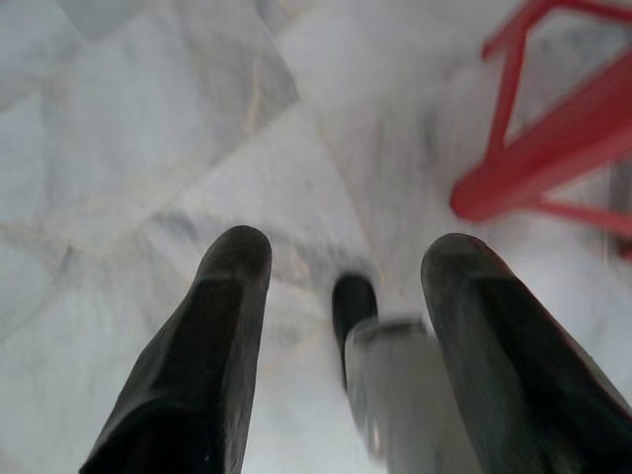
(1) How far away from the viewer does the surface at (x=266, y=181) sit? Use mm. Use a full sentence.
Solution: The range from the camera to the surface at (x=266, y=181) is 682 millimeters.
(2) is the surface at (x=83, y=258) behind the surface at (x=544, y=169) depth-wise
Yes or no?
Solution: Yes
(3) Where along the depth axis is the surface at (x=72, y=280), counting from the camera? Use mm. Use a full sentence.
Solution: The range from the camera to the surface at (x=72, y=280) is 670 millimeters.
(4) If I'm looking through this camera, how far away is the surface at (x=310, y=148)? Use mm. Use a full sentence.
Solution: The distance between the camera and the surface at (x=310, y=148) comes out to 687 millimeters.
